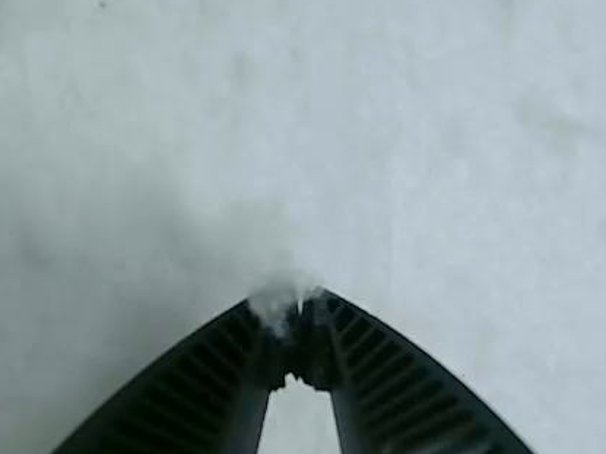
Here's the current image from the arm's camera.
How far is pixel (399, 219) from me, looking through this camera?
=> 14.4 centimeters
Estimate, in the real 3D scene, the distance from pixel (29, 297) to pixel (374, 354).
=> 6.6 centimeters
Could you estimate how far pixel (374, 354) is from the camera?
=> 11.0 centimeters
Give me the range from the camera to pixel (517, 345).
=> 15.1 centimeters
Estimate the camera's range to pixel (167, 444).
=> 9.3 centimeters
